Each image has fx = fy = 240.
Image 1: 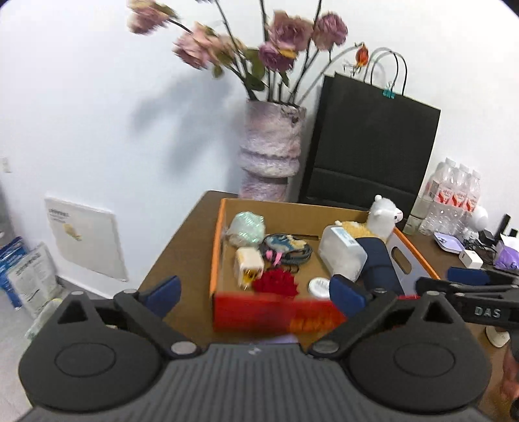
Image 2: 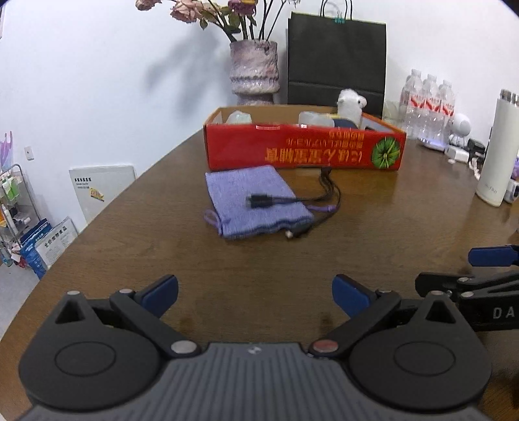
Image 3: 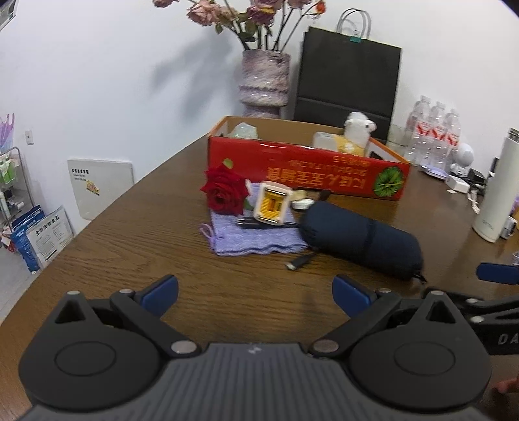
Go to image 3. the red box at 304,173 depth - 336 millimetres.
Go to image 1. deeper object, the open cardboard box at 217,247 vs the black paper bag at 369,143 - The black paper bag.
